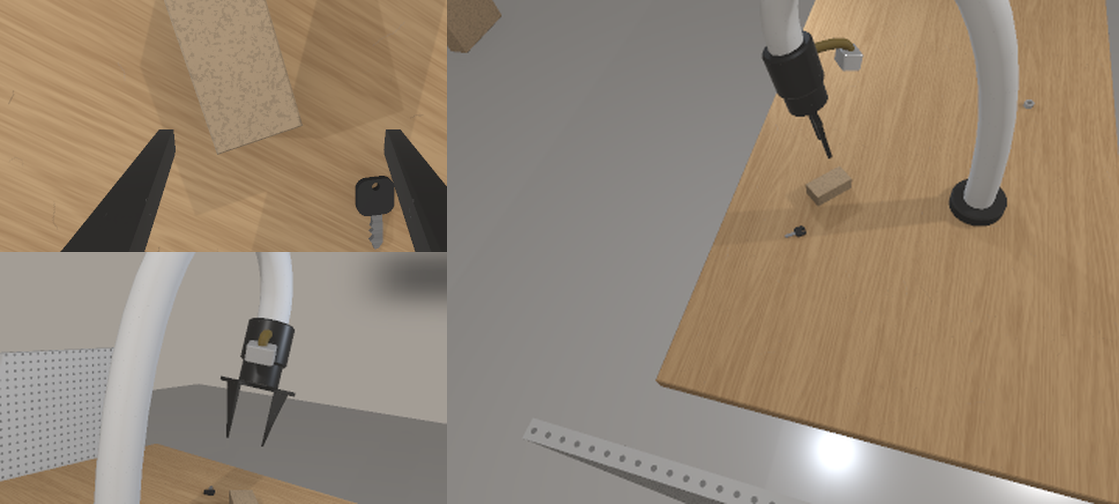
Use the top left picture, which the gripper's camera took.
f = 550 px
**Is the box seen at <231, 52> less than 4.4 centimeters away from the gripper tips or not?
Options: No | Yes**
No

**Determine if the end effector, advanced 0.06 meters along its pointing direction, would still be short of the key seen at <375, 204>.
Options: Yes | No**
Yes

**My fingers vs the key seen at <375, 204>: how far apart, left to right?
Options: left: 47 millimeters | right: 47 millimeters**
right: 47 millimeters

